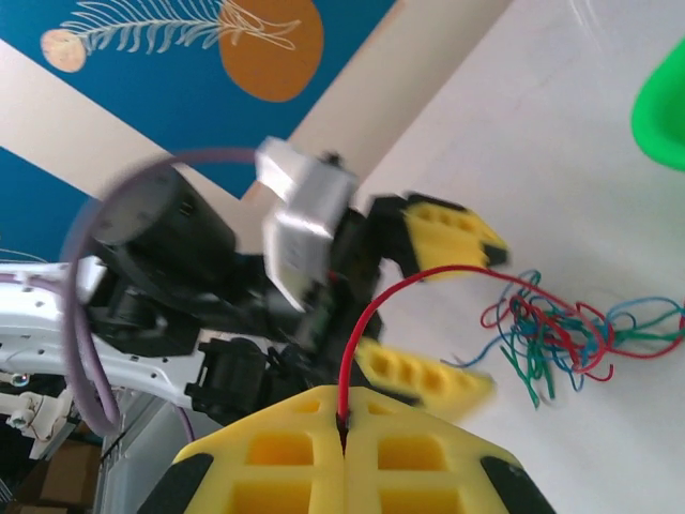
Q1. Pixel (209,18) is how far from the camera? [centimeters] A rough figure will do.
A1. 58 cm.

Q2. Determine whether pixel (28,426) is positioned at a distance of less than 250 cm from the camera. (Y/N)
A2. Y.

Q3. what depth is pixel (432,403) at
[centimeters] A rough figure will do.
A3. 18 cm.

